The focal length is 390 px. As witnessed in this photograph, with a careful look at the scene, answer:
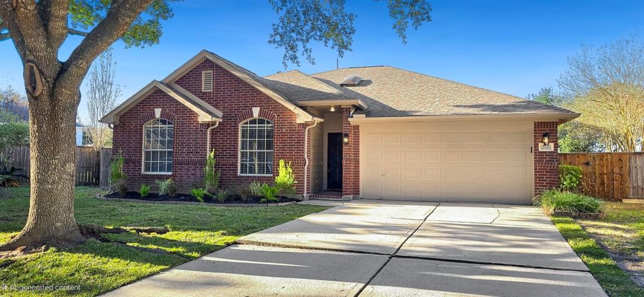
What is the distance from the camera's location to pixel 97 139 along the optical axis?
20.3 m

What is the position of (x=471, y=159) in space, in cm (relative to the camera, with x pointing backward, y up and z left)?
(-1116, -33, -432)

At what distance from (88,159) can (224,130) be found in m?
8.11

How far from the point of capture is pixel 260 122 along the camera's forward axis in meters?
11.9

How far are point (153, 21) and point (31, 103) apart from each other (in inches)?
257

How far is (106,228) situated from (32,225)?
4.03ft

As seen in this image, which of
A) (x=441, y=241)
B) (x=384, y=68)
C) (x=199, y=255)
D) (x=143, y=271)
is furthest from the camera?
(x=384, y=68)

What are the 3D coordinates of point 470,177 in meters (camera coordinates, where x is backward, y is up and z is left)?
(-11.18, -0.84, -4.31)

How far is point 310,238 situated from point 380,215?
2.99m

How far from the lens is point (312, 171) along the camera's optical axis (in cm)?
1207

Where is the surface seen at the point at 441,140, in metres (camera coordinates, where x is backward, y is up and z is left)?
(-11.38, 0.22, -3.51)

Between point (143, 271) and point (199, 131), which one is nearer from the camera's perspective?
point (143, 271)

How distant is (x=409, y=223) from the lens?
740cm

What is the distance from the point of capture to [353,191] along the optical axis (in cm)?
1188

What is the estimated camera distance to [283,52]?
31.6 ft

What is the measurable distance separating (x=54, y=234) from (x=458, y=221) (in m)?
6.73

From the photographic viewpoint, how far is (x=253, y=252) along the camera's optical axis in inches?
201

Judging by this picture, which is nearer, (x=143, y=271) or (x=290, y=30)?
(x=143, y=271)

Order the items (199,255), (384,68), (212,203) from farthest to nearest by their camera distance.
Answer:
1. (384,68)
2. (212,203)
3. (199,255)

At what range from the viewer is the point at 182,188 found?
11.8m

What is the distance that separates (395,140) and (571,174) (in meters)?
4.86

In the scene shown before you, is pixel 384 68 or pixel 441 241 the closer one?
pixel 441 241

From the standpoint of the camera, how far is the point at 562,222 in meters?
7.73
